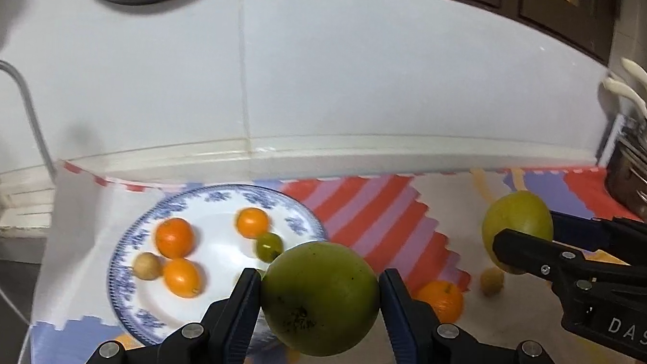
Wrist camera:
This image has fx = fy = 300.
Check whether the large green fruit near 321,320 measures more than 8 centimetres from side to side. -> No.
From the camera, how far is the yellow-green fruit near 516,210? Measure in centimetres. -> Roughly 14.7 centimetres.
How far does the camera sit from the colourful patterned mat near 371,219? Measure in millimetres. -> Roughly 326 millimetres.
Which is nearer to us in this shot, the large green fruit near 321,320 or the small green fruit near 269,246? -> The large green fruit.
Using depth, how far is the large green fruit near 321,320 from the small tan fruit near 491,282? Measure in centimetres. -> Roughly 21.0 centimetres.
